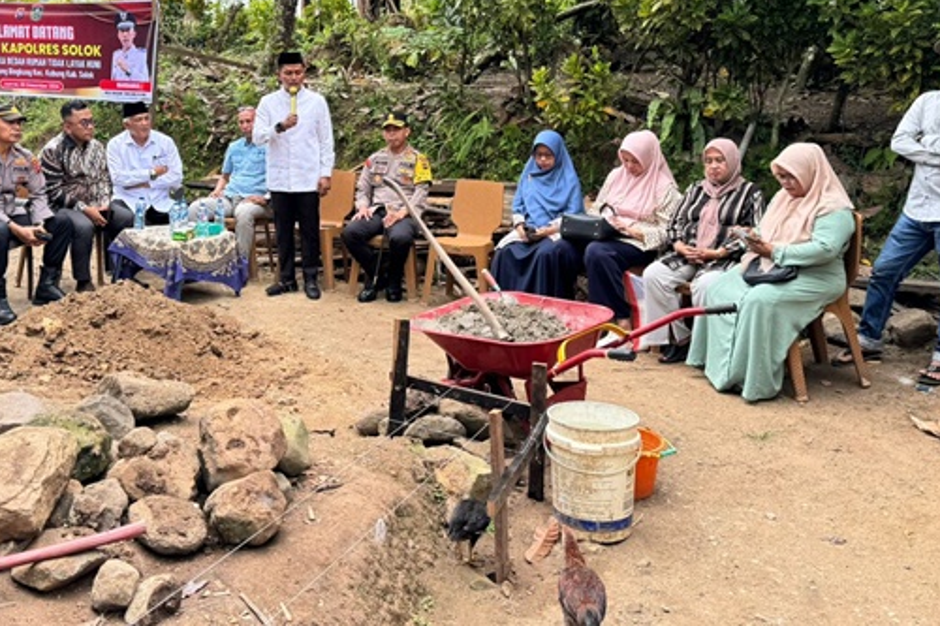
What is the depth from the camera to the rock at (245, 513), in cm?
314.8
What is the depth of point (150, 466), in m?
3.46
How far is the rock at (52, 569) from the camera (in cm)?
284.4
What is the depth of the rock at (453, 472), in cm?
402.0
